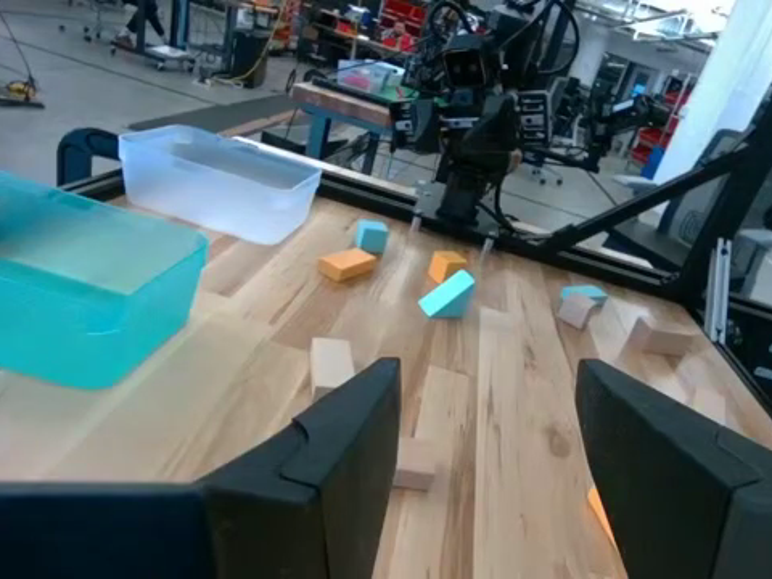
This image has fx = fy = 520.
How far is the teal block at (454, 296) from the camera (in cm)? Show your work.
Actual size ≈ 5.5 cm
Edges: (429, 316), (473, 283)
Apparent size = sqrt((473 - 429)^2 + (316 - 283)^2) = 55 px
Depth = focal length * actual size / apparent size = 520 * 5.5 / 55 = 52.0 cm
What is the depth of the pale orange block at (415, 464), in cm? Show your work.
Actual size ≈ 3.1 cm
Edges: (412, 487), (419, 440)
Apparent size = sqrt((419 - 412)^2 + (487 - 440)^2) = 48 px
Depth = focal length * actual size / apparent size = 520 * 3.1 / 48 = 33.6 cm
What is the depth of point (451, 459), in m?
0.35
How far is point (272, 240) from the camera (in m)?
0.55
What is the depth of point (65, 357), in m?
0.29
